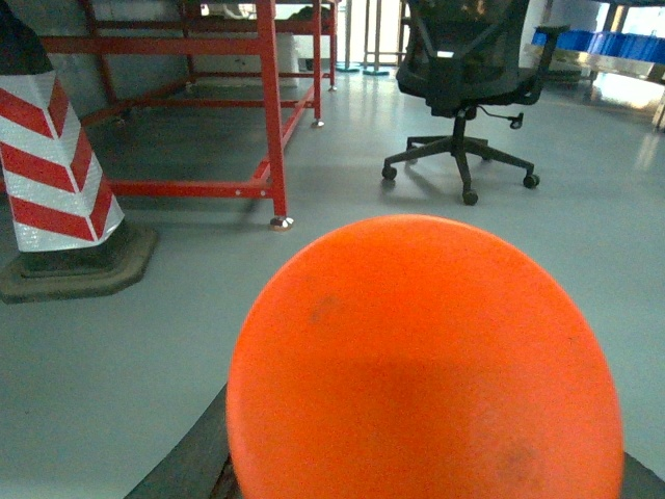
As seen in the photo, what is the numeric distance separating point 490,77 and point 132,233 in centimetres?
130.6

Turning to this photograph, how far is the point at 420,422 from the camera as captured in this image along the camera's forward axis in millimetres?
62

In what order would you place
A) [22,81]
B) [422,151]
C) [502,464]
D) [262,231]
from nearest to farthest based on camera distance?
[502,464] < [22,81] < [262,231] < [422,151]

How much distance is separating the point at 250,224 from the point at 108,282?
0.489m

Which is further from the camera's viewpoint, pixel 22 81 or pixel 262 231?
pixel 262 231

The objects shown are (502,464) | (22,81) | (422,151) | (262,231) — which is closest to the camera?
(502,464)

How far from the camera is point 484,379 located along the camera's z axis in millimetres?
65

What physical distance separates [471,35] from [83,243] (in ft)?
4.540

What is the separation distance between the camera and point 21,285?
104.5 centimetres

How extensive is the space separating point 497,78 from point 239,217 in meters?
1.017

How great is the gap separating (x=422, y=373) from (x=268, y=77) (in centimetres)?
121.1

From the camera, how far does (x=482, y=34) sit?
4.488 feet

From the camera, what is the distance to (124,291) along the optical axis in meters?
1.083

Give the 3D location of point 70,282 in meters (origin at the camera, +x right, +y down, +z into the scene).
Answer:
(-0.692, 0.063, 1.063)

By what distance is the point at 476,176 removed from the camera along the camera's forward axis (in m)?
1.855

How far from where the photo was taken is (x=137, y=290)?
108.3 cm

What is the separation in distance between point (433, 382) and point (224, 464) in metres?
0.038

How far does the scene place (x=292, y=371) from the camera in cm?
6.8

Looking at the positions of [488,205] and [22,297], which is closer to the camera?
[22,297]

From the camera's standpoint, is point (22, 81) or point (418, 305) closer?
point (418, 305)

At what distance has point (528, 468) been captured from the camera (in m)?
0.060

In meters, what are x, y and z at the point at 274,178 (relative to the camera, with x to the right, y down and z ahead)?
(-0.205, -0.249, 1.305)

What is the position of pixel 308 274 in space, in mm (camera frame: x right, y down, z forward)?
(-6, 3, 73)
